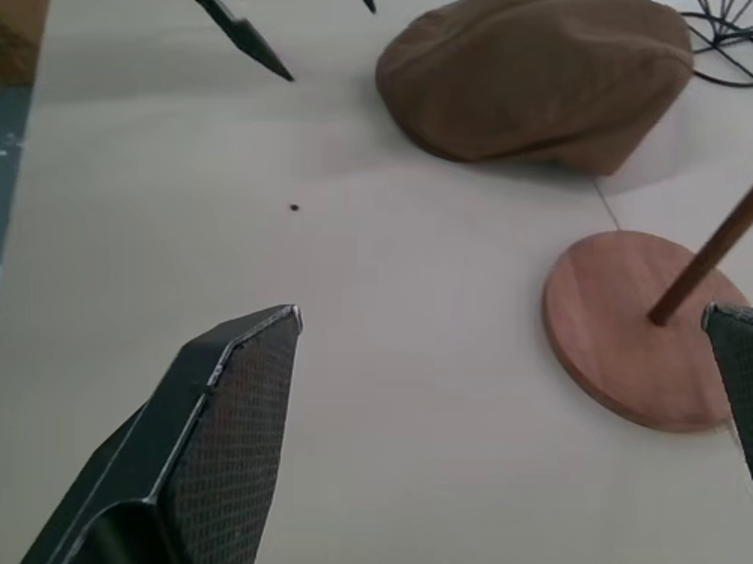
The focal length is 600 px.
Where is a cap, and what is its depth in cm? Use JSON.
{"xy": [545, 65], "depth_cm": 40.6}
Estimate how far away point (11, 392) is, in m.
0.287
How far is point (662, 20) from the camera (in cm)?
44.5
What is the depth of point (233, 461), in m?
0.073
